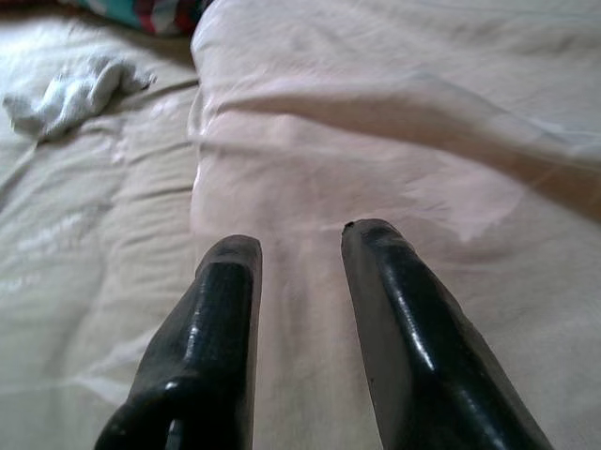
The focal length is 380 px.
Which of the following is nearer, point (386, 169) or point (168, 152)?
point (386, 169)

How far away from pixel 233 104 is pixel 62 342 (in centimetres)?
22.3

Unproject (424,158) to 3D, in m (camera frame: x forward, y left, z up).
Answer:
(0.183, -0.062, 0.030)

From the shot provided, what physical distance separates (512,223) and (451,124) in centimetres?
5.8

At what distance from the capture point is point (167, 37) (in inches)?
22.73

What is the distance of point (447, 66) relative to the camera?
0.22 metres

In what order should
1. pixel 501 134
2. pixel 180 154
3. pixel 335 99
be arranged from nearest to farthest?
pixel 501 134 < pixel 335 99 < pixel 180 154

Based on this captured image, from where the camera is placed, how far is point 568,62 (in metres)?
0.18

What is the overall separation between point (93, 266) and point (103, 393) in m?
0.12

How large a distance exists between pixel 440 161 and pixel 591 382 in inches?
4.12

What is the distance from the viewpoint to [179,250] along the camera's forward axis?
1.049ft

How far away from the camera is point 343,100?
221mm

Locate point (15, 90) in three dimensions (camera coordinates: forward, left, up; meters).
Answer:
(0.574, 0.441, 0.202)

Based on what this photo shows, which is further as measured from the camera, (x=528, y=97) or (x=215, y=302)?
(x=528, y=97)

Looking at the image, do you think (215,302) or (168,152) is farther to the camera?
(168,152)

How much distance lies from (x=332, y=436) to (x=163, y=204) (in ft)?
0.99

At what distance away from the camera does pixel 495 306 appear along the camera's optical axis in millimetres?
131

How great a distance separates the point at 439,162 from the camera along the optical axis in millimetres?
179

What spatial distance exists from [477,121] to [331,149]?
0.07 metres

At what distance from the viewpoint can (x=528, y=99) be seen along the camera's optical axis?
17.4 cm

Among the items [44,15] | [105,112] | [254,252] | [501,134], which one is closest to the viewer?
[254,252]

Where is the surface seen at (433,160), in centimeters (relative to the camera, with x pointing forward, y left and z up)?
(18.1, -6.5, 2.9)

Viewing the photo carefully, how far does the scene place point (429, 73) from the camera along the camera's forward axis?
0.22 m
